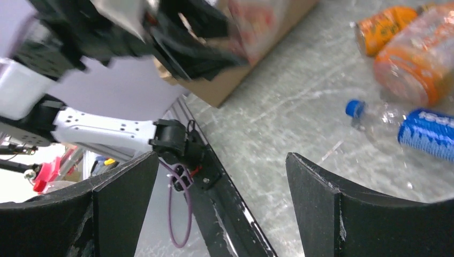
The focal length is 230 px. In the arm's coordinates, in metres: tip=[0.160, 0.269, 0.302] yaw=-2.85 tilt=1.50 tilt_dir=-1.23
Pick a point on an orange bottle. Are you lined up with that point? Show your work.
Orange bottle: pixel (413, 64)
Going straight down, the gripper lands at: (348, 231)
Offset right in the image ≈ 0.159 m
Offset up in the image ≈ 0.189 m
Image right, in the arm's axes = (cos(yaw), sin(yaw)) = (cos(-2.85), sin(-2.85)) = (-0.958, -0.287)
Image up, in the arm's axes = (-sin(yaw), cos(yaw)) = (0.287, -0.958)
Move = offset right × image right + offset up × image up = 0.159 × (-0.958, -0.287) + 0.189 × (0.287, -0.958) = (-0.098, -0.227) m
Target = tip + move = (0.160, 0.269) + (-0.098, -0.227) = (0.062, 0.042) m
Length of the move = √((-0.098)² + (-0.227)²) = 0.247 m
Lined up (within 0.02 m)? 0.247 ≥ 0.02, so no
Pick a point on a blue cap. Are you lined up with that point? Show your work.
Blue cap: pixel (355, 105)
Going straight down, the gripper lands at: (348, 231)
Offset right in the image ≈ 0.070 m
Offset up in the image ≈ 0.181 m
Image right, in the arm's axes = (cos(yaw), sin(yaw)) = (cos(-2.85), sin(-2.85)) = (-0.958, -0.287)
Image up, in the arm's axes = (-sin(yaw), cos(yaw)) = (0.287, -0.958)
Move = offset right × image right + offset up × image up = 0.070 × (-0.958, -0.287) + 0.181 × (0.287, -0.958) = (-0.015, -0.193) m
Target = tip + move = (0.160, 0.269) + (-0.015, -0.193) = (0.145, 0.076) m
Length of the move = √((-0.015)² + (-0.193)²) = 0.194 m
Lined up (within 0.02 m)? 0.194 ≥ 0.02, so no
